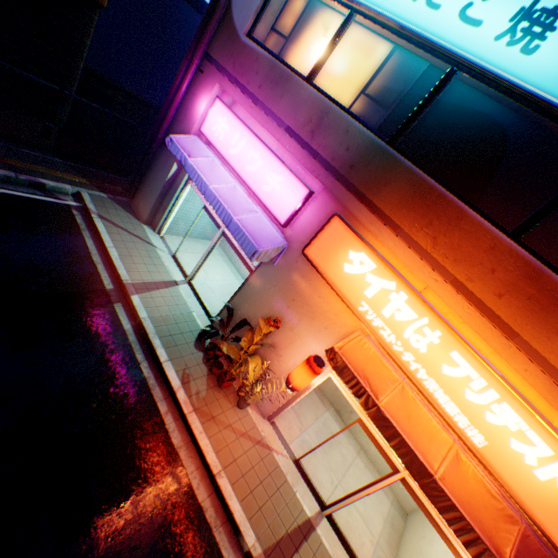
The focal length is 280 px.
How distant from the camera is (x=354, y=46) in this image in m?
6.46

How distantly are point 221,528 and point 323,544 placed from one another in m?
2.50

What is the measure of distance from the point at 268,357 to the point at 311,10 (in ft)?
29.6

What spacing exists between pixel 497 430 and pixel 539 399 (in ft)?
2.84

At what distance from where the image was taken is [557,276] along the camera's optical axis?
4.10m

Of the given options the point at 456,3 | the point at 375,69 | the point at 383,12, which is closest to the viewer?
the point at 456,3

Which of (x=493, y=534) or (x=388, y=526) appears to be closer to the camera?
(x=493, y=534)

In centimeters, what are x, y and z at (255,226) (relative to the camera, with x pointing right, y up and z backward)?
(-59, 136, -718)

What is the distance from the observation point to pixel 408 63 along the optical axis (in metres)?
5.81

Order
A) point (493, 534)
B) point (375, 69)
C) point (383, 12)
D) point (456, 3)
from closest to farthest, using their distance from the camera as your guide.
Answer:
point (493, 534)
point (456, 3)
point (383, 12)
point (375, 69)

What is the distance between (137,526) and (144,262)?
6614mm

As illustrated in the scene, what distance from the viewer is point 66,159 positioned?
10195 millimetres

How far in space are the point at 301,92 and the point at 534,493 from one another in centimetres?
872

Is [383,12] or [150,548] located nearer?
[150,548]

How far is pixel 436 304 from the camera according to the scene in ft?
17.9

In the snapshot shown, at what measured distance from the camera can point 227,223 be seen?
23.3ft

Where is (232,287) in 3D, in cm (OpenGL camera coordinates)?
(-186, -33, -1111)

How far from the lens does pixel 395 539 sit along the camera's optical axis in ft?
24.4

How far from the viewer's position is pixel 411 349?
5.31 m

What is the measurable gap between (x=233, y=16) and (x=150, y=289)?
8074 millimetres

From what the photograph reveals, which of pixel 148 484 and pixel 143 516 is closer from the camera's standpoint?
pixel 143 516

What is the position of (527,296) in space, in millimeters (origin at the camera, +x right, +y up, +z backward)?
(3813, -261, -4289)

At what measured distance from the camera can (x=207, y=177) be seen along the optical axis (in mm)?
7910
